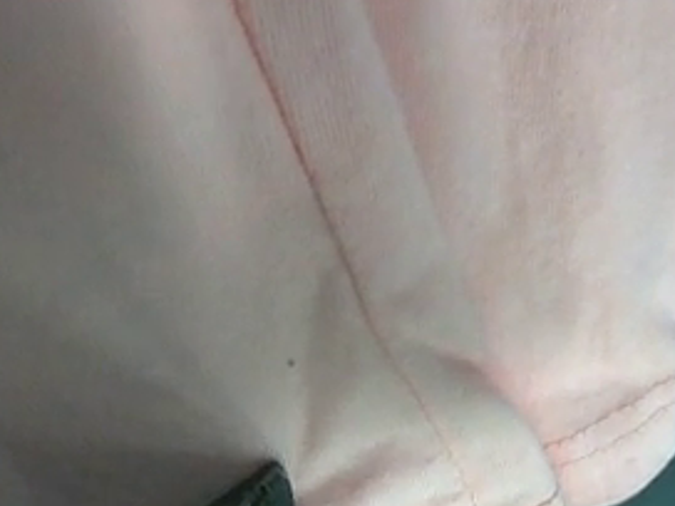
In this photo, of the spot at pixel 112,112 and the spot at pixel 457,313, the more distant one is the spot at pixel 457,313.
In this photo, of the spot at pixel 477,408 and the spot at pixel 189,88, the more distant one is the spot at pixel 477,408.
In this photo, of the spot at pixel 249,368 and the spot at pixel 65,256, the more distant one is the spot at pixel 249,368.
Seen from the camera, the spot at pixel 269,177 lies at a depth of 4.6 inches.
The spot at pixel 477,408 and the spot at pixel 65,256 sit about 2.8 inches from each other.
